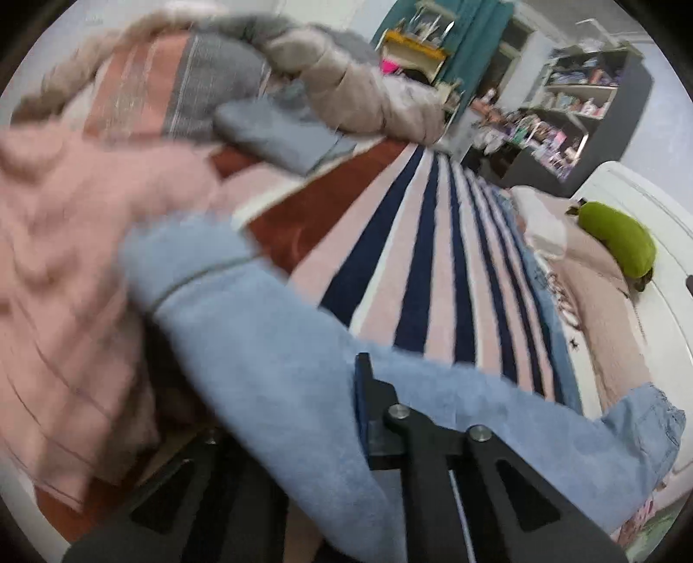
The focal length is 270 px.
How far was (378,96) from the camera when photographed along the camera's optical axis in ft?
2.039

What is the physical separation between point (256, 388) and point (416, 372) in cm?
15.6

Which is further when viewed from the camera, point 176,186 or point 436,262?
point 436,262

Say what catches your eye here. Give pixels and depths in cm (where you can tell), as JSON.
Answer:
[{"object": "pants", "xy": [282, 368]}, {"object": "pink checked blanket", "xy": [65, 269]}, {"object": "folded grey cloth", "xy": [277, 139], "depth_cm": 36.4}]

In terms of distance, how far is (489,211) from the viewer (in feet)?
2.311

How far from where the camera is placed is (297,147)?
1.244 feet

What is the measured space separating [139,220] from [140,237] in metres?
0.010

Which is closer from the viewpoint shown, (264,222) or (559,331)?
(264,222)

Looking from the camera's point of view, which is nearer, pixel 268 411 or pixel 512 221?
pixel 268 411

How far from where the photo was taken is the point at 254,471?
55 millimetres

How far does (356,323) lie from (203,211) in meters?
0.149

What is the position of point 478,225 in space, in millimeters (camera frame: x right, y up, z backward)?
(315, 155, -556)

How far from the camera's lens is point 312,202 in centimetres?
33.2

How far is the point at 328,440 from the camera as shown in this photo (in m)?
0.067

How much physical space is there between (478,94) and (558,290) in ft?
8.738

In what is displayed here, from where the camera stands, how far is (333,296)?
232 millimetres

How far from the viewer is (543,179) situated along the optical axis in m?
1.037

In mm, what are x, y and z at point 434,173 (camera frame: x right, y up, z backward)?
(277, 362, -731)
